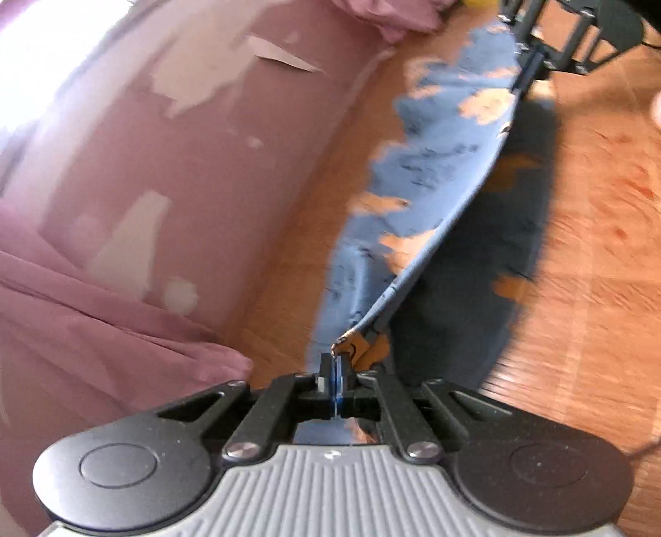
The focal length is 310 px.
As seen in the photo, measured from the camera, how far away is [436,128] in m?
0.282

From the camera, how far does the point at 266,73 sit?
0.562 meters

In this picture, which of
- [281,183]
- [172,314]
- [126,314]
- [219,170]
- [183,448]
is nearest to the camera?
[183,448]

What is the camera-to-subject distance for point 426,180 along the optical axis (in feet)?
0.844

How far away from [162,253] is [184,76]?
0.374m

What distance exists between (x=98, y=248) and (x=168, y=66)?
39.8 cm

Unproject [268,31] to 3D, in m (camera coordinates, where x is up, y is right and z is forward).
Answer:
(0.606, -0.157, 0.543)

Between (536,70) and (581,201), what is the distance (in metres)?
0.105

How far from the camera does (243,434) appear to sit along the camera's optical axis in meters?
0.063

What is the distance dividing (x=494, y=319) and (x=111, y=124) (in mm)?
663

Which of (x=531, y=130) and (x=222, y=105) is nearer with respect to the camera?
(x=531, y=130)

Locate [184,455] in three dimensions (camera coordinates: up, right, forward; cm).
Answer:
(-3.6, -3.2, 5.2)

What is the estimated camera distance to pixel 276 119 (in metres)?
0.588

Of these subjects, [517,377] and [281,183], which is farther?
[281,183]

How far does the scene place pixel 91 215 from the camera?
42.0 centimetres

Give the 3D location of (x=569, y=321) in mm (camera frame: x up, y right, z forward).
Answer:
(-21, 127, 129)

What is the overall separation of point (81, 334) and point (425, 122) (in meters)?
0.563

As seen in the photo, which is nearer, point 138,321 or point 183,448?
point 183,448

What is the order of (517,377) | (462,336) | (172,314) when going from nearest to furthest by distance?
(517,377)
(462,336)
(172,314)

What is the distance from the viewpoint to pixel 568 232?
14.7 centimetres

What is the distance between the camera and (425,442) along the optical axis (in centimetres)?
5.9

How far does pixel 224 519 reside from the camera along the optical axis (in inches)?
1.46

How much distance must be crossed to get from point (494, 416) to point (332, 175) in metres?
0.478
